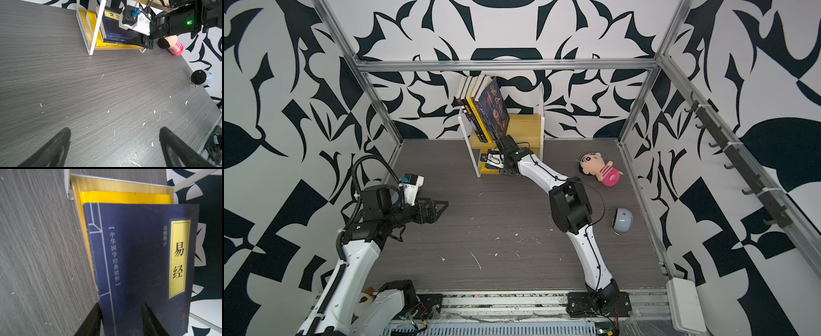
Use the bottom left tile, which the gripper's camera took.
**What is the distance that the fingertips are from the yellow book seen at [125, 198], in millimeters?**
119 mm

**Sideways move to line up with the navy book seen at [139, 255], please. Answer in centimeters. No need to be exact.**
right: 2 cm

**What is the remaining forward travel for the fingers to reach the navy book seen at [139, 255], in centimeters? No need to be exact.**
2 cm

